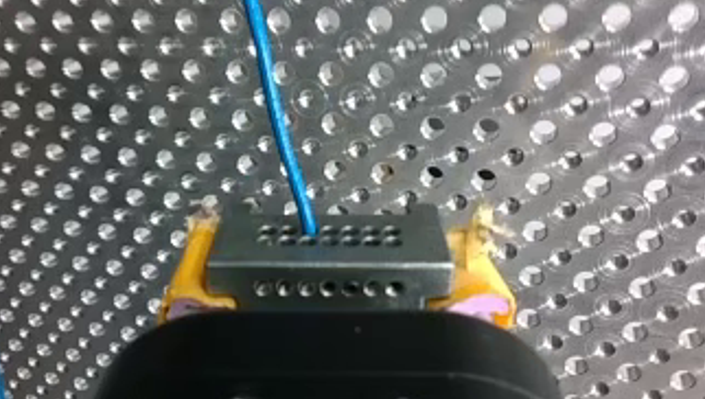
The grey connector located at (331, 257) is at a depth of 11.4 cm.
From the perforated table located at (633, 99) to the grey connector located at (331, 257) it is 15.9 cm.
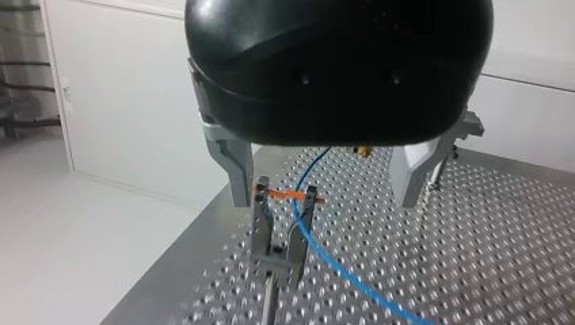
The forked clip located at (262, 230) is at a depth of 22.4 cm.
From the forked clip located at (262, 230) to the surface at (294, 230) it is 1.8 cm.
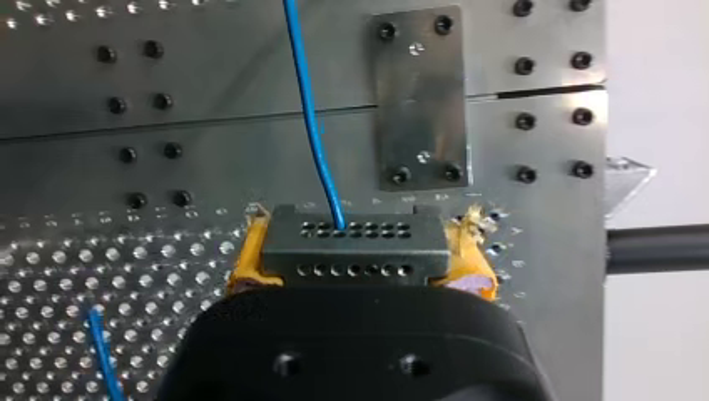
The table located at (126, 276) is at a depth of 34.2 cm.
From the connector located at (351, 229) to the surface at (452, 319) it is 4.5 cm.
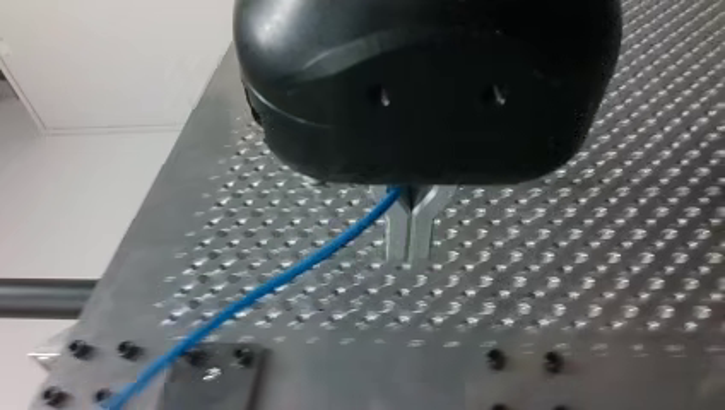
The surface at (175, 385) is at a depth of 28.6 cm.
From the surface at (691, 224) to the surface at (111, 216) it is 143.2 cm.
